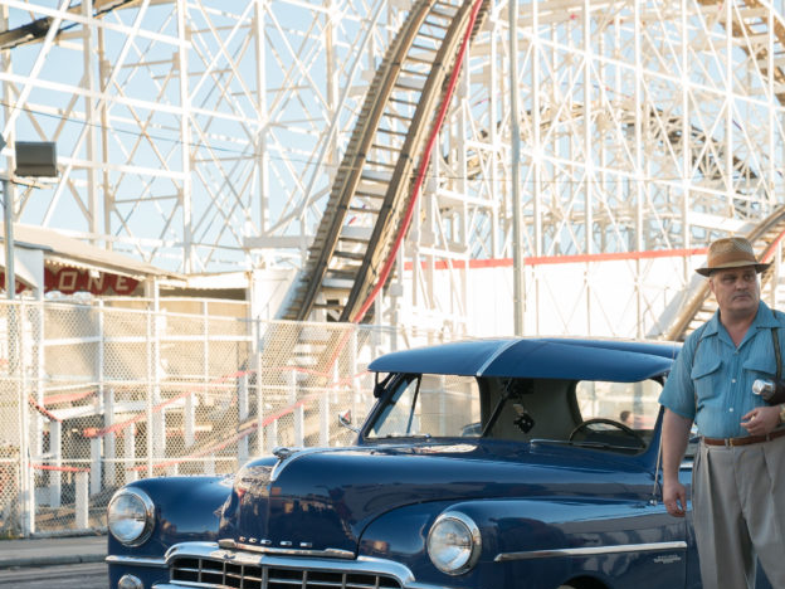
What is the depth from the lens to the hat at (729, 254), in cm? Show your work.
Edge pixels: (696, 269), (770, 263)
Actual size parallel to the image plane ≈ 27.1 cm
Size in pixels = √((770 − 696)² + (269 − 263)²) = 74 px
Focal length ≈ 2400 px
Distance = focal length × actual size / size in pixels = 2400 × 27.1 / 74 = 878.9 cm
